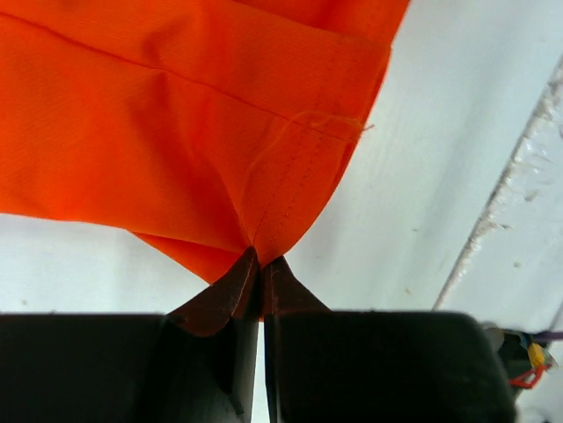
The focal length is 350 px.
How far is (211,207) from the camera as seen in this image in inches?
6.95

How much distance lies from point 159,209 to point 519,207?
0.228 meters

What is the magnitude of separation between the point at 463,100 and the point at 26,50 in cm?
22.4

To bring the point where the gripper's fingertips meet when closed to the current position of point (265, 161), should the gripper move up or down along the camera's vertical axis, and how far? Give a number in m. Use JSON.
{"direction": "up", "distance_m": 0.042}

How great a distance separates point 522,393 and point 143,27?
15.71 inches

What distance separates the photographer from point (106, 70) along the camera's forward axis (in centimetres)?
16.0

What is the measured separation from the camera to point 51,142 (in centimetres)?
16.5

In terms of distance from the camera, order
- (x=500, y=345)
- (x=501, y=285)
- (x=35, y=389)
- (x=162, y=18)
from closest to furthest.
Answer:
(x=35, y=389) < (x=162, y=18) < (x=501, y=285) < (x=500, y=345)

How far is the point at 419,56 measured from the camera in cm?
18.3

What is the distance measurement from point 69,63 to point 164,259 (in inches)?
4.43

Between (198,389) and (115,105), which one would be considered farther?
(115,105)

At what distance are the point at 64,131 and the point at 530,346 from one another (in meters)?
0.344

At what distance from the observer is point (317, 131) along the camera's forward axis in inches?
5.99

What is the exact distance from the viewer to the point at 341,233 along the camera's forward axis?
217mm

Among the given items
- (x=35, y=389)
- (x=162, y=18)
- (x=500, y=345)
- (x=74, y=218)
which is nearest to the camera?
(x=35, y=389)

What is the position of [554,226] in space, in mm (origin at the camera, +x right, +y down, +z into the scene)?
(193, 7, 237)

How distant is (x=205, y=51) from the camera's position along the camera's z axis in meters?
0.160

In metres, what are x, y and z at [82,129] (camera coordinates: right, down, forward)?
(-0.095, -0.043, 0.166)

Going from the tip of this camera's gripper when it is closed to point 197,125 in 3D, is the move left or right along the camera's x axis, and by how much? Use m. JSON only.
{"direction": "left", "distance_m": 0.034}

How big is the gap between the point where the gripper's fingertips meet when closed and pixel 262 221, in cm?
1.5

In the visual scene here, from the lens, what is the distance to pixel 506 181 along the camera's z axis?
219mm

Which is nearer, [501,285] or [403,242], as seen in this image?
[403,242]

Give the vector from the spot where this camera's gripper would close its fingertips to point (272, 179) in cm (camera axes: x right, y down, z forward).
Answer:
(0.3, -3.4, 0.4)

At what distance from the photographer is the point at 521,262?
0.245 metres

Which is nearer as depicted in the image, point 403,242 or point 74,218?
point 74,218

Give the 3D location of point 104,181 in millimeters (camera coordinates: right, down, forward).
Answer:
(-88, -18, 174)

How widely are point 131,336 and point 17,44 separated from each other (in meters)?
0.181
